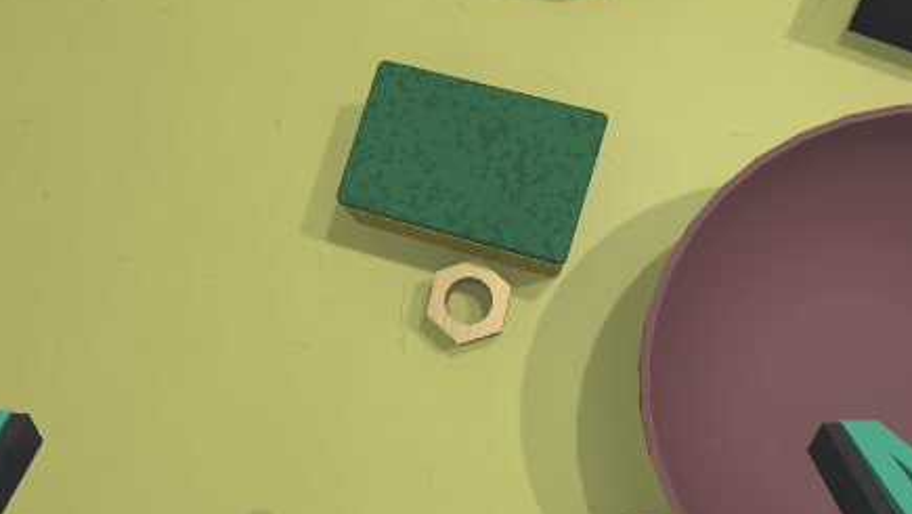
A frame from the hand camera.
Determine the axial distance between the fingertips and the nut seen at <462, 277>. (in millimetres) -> approx. 172 millimetres
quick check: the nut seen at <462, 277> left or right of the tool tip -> right
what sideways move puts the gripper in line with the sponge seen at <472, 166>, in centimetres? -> right: 1.8 centimetres
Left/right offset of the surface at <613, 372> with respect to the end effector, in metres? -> right: 0.080 metres
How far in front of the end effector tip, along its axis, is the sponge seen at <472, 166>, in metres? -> approx. 0.186 metres
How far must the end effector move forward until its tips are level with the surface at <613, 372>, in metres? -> approx. 0.151 metres
